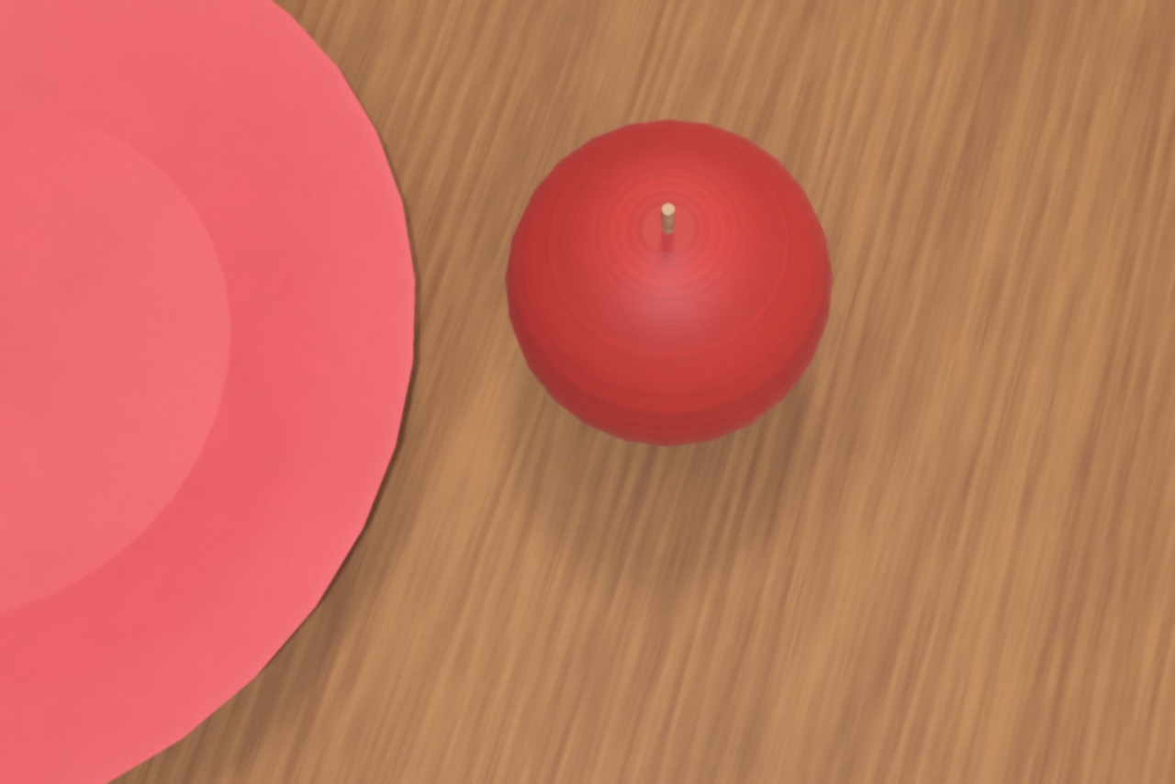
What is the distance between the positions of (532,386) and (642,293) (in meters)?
0.072

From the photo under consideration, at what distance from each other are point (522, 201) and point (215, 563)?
0.119m

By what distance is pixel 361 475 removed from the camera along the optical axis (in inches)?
12.73

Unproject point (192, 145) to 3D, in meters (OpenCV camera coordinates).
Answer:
(-0.102, -0.064, 0.362)

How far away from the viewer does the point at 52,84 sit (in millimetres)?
370

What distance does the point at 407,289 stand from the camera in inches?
13.14

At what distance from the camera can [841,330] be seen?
34.7cm

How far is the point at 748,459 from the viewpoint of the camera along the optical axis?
13.39 inches

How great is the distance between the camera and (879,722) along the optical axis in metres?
0.322

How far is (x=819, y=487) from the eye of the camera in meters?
0.337

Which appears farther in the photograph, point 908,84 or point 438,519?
point 908,84

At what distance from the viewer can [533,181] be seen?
0.362 m

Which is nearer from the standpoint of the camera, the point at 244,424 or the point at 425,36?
the point at 244,424

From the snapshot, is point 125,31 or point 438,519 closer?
point 438,519

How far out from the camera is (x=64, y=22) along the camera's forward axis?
0.368 metres

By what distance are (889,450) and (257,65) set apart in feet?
0.610

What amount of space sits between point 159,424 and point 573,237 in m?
0.124

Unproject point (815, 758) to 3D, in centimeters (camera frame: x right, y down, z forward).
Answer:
(5.2, 8.4, 32.1)

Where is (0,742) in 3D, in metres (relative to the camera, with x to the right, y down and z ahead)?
(-0.133, 0.079, 0.317)

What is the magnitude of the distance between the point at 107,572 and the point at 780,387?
6.57 inches

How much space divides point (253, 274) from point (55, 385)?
5.7 cm
